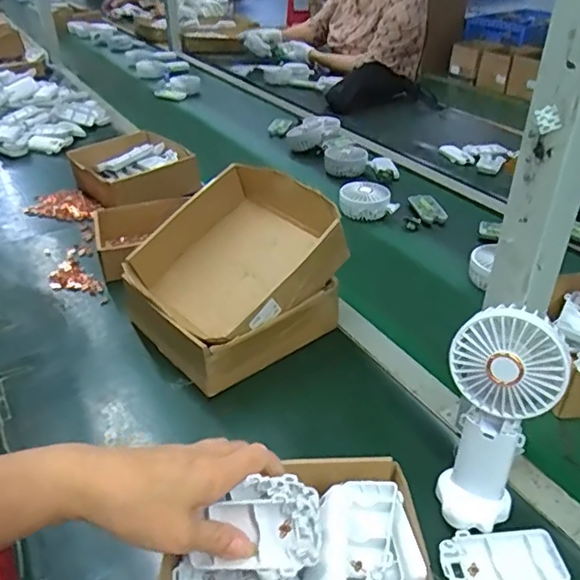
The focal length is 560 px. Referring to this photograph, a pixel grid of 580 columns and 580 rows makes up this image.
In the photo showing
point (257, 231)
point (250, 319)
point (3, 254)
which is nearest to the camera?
point (250, 319)

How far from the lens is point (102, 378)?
67.1 centimetres

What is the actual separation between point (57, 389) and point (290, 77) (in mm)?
1399

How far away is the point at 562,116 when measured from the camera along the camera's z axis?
15.03 inches

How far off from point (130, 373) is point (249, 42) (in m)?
1.599

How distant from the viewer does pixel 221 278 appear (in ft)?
2.397

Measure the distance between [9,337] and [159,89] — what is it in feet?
3.687

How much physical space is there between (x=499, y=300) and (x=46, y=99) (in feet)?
4.389

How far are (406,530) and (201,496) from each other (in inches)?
6.21

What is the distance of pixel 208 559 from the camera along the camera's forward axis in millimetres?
398

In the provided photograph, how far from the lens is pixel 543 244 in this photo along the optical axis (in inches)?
16.96

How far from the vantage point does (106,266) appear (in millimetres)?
827

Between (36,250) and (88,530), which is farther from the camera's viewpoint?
(36,250)

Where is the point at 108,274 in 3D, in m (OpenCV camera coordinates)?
(-0.266, -0.023, 0.829)

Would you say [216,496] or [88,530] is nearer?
[216,496]

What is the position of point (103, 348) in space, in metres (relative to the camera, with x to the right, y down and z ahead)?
(-0.236, 0.075, 0.716)

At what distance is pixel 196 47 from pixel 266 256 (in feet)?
5.548

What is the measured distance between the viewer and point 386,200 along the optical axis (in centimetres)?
98.7

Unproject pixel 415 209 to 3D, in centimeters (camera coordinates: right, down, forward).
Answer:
(22.9, -14.6, 102.8)

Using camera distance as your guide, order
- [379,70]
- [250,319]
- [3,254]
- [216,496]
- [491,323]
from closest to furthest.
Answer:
[216,496], [491,323], [250,319], [3,254], [379,70]

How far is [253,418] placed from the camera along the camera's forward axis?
0.612 meters

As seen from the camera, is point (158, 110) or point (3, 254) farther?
point (158, 110)

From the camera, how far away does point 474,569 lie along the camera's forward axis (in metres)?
0.459
